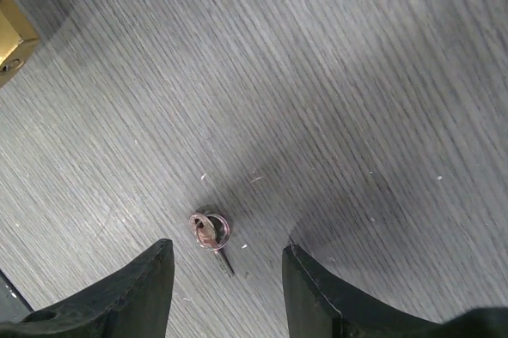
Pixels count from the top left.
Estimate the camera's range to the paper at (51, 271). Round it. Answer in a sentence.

No paper in view, so I can't say.

